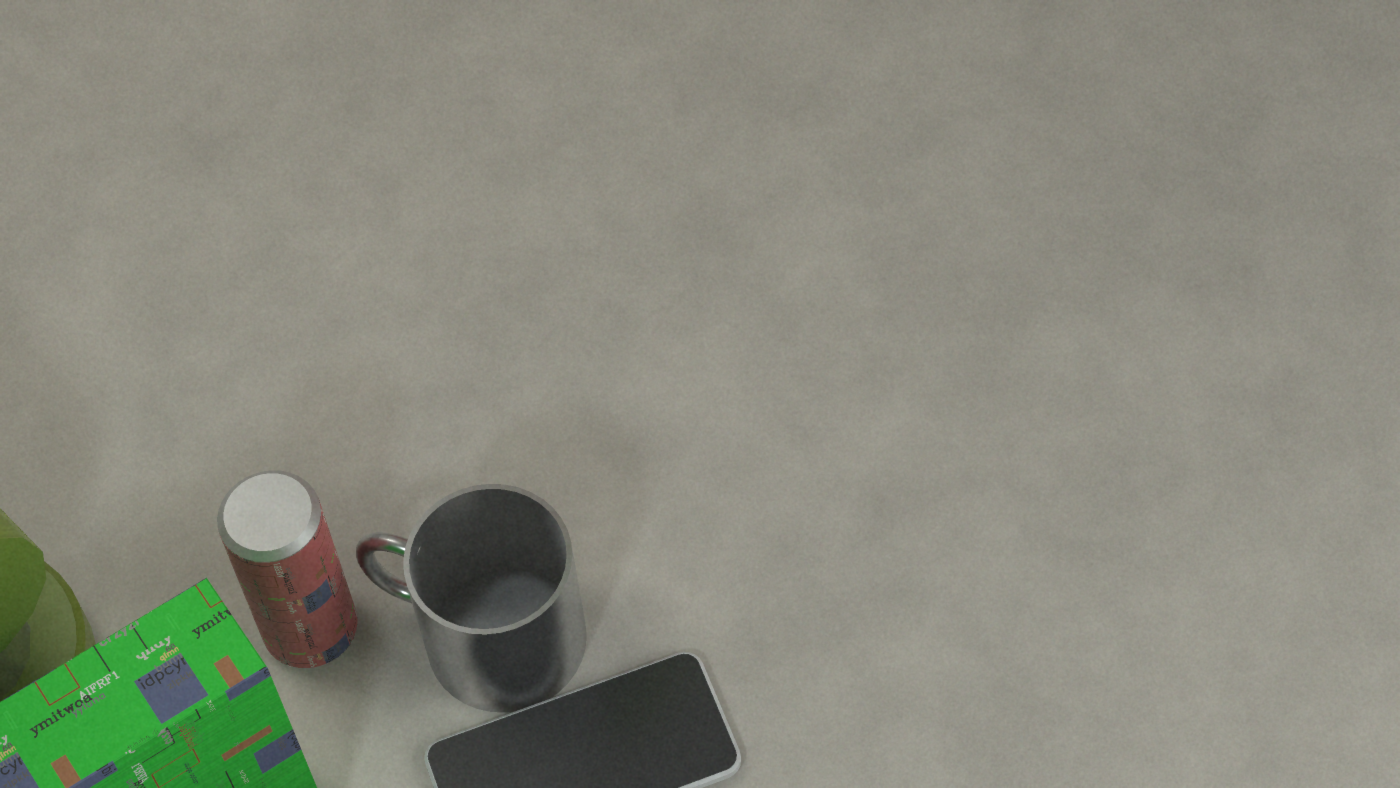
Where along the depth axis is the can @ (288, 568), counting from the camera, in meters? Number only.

1.38

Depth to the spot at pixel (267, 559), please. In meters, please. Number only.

1.37

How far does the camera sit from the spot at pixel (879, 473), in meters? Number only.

1.53

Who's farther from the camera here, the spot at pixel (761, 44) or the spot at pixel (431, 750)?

spot at pixel (761, 44)

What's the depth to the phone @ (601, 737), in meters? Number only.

1.45

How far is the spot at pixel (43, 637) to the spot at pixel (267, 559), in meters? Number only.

0.17

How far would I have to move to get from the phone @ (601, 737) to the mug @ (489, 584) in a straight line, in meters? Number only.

0.11

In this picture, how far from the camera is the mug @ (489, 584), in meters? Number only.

1.50

